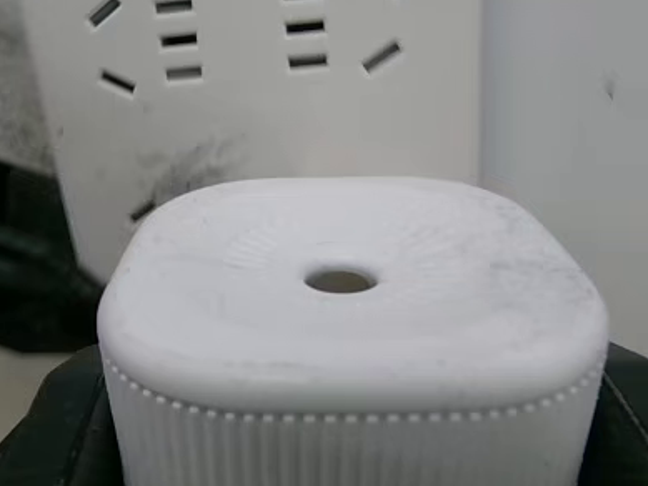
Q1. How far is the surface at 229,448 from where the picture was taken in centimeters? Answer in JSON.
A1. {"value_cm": 6.0}

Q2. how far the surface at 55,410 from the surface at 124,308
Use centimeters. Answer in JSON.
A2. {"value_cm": 1.5}

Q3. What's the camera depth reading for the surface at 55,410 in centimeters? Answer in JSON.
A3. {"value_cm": 7.0}

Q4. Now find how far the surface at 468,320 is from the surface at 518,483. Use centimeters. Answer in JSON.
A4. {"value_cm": 1.7}

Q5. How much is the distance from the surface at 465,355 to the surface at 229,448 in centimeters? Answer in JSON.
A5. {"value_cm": 2.4}

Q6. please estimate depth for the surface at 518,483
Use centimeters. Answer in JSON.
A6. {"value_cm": 6.4}

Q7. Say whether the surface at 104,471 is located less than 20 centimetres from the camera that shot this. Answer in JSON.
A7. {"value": true}

